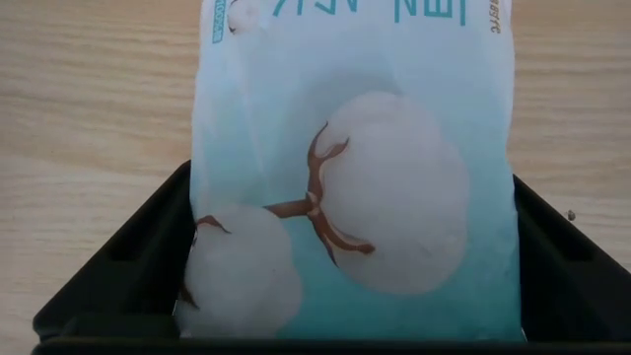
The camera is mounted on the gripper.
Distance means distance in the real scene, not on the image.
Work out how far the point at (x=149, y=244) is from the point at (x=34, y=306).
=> 11.9 cm
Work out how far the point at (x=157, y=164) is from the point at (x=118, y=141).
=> 2.4 cm
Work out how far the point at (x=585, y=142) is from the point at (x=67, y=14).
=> 27.0 cm
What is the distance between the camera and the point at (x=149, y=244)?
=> 8.0 cm
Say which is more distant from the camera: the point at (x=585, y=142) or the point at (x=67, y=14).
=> The point at (x=67, y=14)
